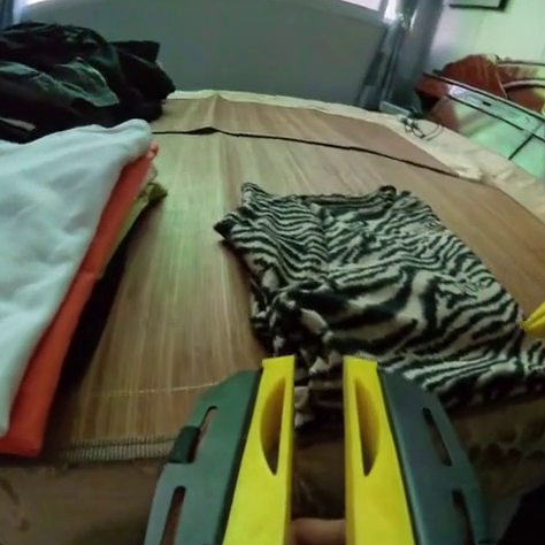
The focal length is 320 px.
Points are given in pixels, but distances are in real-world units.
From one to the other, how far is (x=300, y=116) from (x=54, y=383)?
61.28 inches

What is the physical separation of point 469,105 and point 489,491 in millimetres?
2361

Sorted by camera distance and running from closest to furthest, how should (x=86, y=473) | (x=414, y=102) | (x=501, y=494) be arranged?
(x=86, y=473) → (x=501, y=494) → (x=414, y=102)

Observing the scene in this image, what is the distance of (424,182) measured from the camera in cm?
99.7

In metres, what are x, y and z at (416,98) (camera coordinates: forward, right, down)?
(2.468, 1.122, -1.537)

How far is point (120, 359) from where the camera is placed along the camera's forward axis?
30.1 cm

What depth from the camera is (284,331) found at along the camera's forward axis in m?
0.30

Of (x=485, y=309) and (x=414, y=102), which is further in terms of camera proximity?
(x=414, y=102)

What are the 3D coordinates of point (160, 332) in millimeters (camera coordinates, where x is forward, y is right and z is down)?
(334, -119, 58)

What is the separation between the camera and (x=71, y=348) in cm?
30.1

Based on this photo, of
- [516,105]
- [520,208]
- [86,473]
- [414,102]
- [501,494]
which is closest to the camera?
[86,473]

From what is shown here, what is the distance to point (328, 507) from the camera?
0.24m

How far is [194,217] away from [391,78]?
9.555ft

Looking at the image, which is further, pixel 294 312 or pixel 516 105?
pixel 516 105

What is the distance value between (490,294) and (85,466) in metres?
0.53

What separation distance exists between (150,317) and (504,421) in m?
0.43

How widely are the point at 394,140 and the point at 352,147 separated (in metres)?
0.50

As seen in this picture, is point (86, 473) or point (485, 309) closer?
point (86, 473)

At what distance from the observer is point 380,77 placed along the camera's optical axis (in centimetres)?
267.4

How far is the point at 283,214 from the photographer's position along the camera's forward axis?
51.9 cm

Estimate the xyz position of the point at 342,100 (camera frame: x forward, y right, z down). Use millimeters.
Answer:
(2845, 574, -1609)

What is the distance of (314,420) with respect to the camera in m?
0.25

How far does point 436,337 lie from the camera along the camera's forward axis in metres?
0.33
